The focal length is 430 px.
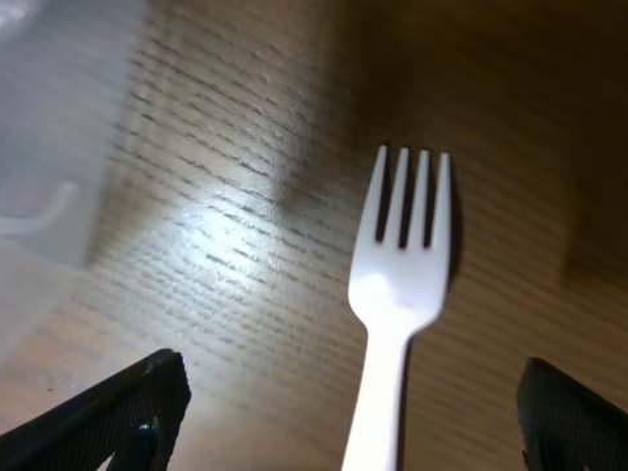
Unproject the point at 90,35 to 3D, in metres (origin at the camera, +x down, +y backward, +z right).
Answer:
(-0.048, -0.105, -0.053)

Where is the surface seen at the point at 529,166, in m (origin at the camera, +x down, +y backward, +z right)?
(-0.017, -0.102, 0.054)

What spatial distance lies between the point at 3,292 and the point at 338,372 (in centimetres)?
11.7

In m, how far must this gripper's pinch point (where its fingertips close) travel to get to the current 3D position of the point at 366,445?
0.071

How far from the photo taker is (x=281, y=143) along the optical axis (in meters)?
0.110

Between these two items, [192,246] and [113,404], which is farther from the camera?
[192,246]

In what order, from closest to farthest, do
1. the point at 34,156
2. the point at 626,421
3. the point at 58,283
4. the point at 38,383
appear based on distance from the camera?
the point at 626,421, the point at 34,156, the point at 58,283, the point at 38,383

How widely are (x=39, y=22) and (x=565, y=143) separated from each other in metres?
0.129

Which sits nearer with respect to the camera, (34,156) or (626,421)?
(626,421)

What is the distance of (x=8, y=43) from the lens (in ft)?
0.358

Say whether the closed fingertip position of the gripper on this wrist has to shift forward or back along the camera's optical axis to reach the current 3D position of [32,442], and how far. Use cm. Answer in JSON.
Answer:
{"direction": "back", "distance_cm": 3.5}

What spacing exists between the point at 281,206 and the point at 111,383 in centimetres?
6.0

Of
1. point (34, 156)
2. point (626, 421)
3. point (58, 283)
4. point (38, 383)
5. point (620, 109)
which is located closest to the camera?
point (626, 421)

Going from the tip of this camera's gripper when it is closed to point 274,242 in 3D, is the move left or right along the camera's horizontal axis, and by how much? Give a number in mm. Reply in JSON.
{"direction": "left", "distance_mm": 19}

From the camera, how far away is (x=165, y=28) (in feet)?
0.335

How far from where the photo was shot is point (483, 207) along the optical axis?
4.28 inches

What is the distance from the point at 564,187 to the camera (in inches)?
4.04

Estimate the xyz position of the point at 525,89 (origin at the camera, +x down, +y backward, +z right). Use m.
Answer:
(-0.034, -0.094, 0.049)

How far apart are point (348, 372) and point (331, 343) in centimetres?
1.3

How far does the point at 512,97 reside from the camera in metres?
0.095

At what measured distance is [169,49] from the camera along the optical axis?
104 mm

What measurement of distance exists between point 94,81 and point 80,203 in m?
0.037

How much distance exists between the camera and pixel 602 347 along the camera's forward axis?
12.2 cm

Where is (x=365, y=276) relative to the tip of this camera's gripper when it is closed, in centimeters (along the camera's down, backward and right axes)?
(-2.4, -1.8, 0.7)

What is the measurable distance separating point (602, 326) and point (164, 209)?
0.133 m

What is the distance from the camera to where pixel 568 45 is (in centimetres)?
8.8

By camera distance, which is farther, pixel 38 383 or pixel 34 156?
pixel 38 383
